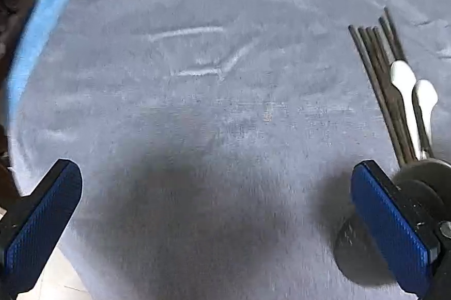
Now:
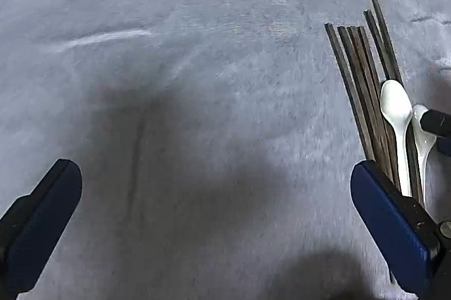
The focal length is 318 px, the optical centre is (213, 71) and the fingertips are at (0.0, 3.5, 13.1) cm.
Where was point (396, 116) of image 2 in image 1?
[403, 84]
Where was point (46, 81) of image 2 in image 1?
[142, 58]
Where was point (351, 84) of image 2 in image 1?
[367, 63]
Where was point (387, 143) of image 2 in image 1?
[397, 101]
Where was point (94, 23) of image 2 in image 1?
[180, 22]
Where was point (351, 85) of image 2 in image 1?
[367, 64]
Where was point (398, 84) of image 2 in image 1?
[405, 64]
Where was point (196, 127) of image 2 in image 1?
[257, 86]
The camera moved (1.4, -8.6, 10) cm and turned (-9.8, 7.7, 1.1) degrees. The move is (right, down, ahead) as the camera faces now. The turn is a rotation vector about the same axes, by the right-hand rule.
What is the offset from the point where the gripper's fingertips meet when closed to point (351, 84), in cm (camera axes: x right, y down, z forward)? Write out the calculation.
Match in image 1: (367, 63)
Lens distortion: large, but it has little effect on this depth
With the camera's turn undone = (367, 63) rotated by (9.8, -7.7, -1.1) degrees = (319, 7)
Disparity in y = 7 − 84 = -77 px
Pixels from centre = 7 − 71 = -64 px
Depth = (focal length × move down − pixels from centre × move ahead) / disparity = (318 × (-8.6) − (-64) × 10) / (-77) = (-2734.8 − (-640)) / (-77) = -2094.8 / (-77) = 27.2 cm
Right of the camera ≈ 12.5 cm
Down from the camera ≈ 1.1 cm
Offset = (right, down, depth) − fingertips = (12.5, 1.1, 27.2) − (0.0, 3.5, 13.1) = (12.5, -2.4, 14.1) cm
Between the fingers? no
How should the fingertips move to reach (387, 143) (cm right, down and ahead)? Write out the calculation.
Match in image 1: (397, 101)
Lens distortion: large, but it has little effect on this depth
With the camera's turn undone = (397, 101) rotated by (9.8, -7.7, -1.1) degrees = (344, 43)
Disparity in y = 43 − 143 = -100 px
Pixels from centre = 43 − 71 = -28 px
Depth = (focal length × move down − pixels from centre × move ahead) / disparity = (318 × (-8.6) − (-28) × 10) / (-100) = (-2734.8 − (-280)) / (-100) = -2454.8 / (-100) = 24.5 cm
Right of the camera ≈ 15.4 cm
Down from the camera ≈ 6.3 cm
Offset = (right, down, depth) − fingertips = (15.4, 6.3, 24.5) − (0.0, 3.5, 13.1) = (15.4, 2.8, 11.4) cm
Between the fingers? no
